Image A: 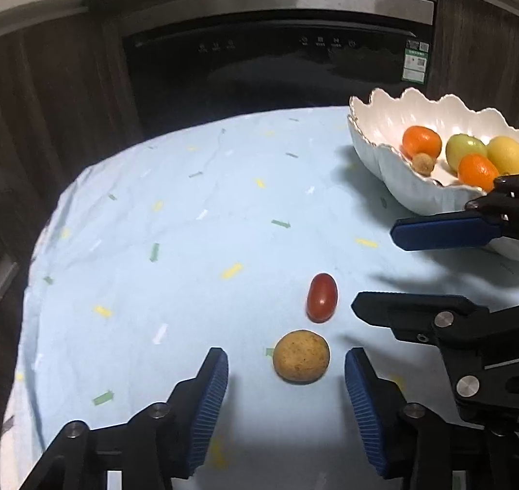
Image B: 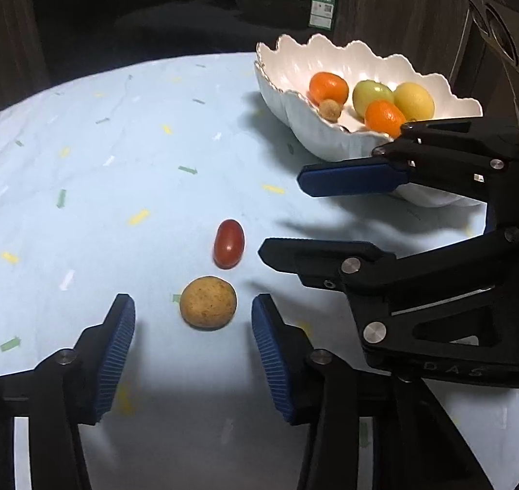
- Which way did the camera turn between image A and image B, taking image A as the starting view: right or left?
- Right.
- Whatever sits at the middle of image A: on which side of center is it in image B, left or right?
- Left.
